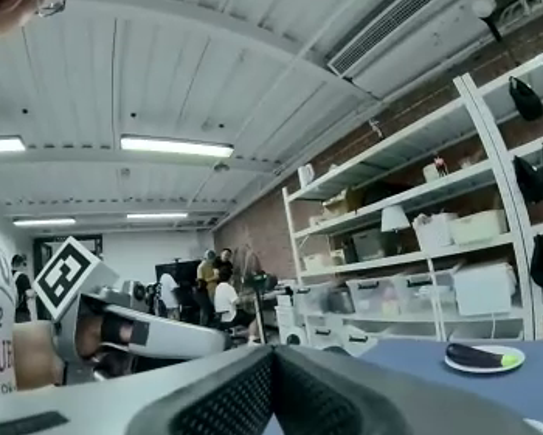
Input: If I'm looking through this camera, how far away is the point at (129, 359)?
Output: About 0.6 feet.
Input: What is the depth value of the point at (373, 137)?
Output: Maybe 7.5 feet.
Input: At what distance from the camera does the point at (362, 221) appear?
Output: Its depth is about 6.8 feet.
